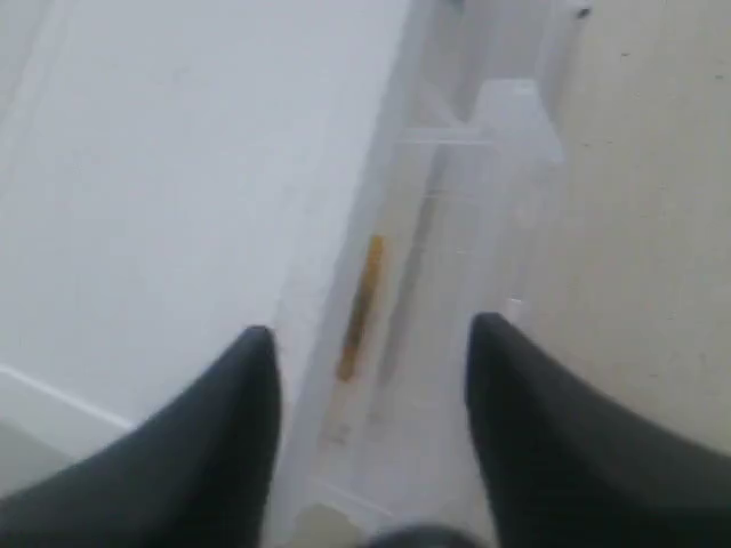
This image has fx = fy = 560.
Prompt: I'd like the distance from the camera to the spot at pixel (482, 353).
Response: 0.122 m, roughly.

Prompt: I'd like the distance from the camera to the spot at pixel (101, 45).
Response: 0.325 m, roughly.

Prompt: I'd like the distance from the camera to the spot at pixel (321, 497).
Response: 0.431 m, roughly.

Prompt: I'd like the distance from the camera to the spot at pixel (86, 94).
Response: 0.317 m, roughly.

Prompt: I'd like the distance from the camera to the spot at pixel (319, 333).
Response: 0.194 m, roughly.

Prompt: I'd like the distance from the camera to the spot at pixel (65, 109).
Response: 0.318 m, roughly.

